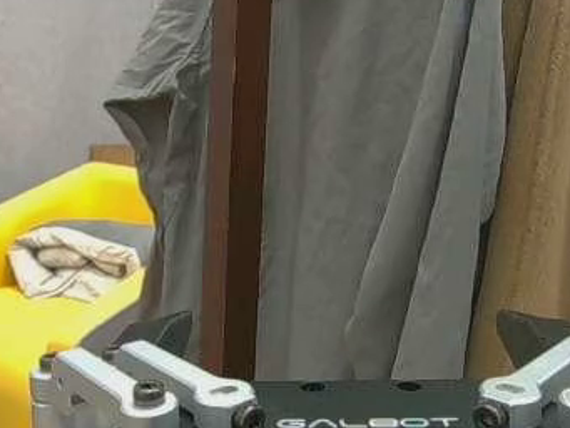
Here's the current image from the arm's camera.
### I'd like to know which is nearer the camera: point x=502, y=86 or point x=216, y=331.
point x=502, y=86

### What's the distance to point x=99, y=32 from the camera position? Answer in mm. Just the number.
2474

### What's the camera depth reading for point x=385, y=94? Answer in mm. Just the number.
494

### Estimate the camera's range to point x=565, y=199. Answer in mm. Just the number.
450

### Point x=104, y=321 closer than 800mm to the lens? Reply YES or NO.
NO

